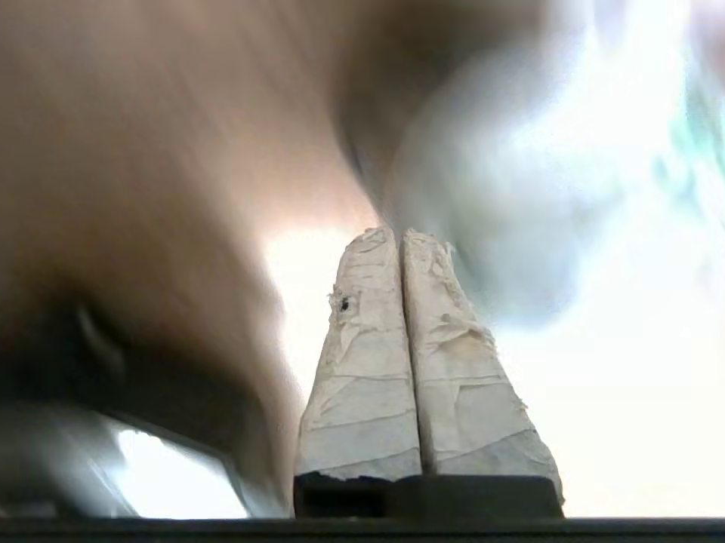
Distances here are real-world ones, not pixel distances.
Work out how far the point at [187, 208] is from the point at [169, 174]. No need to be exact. 44 mm
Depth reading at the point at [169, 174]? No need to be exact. 554 mm
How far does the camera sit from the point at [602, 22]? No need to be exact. 523 mm
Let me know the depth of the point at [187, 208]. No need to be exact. 576 mm
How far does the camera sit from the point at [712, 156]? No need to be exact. 616 mm
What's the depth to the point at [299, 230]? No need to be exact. 605 mm
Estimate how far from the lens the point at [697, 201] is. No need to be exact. 646 mm
